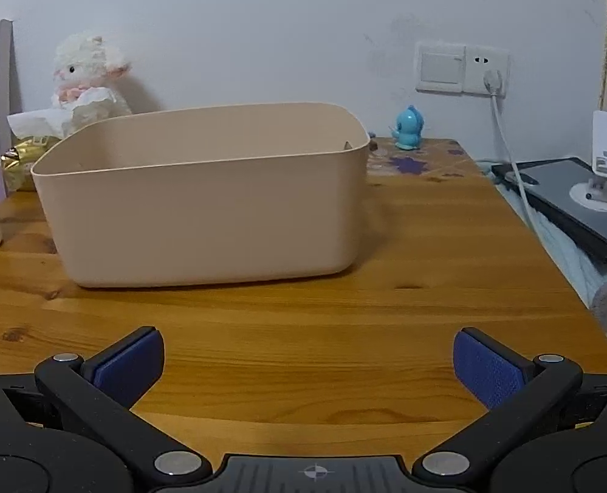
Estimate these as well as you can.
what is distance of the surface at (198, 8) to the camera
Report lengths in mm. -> The surface at (198, 8) sits about 696 mm away.
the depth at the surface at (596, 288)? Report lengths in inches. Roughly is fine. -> Its depth is about 20 in.
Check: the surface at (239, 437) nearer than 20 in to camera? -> yes
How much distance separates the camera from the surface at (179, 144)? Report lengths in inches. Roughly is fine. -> 20 in.
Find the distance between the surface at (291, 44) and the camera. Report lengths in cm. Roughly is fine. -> Close to 72 cm.
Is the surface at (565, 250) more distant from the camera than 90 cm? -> no
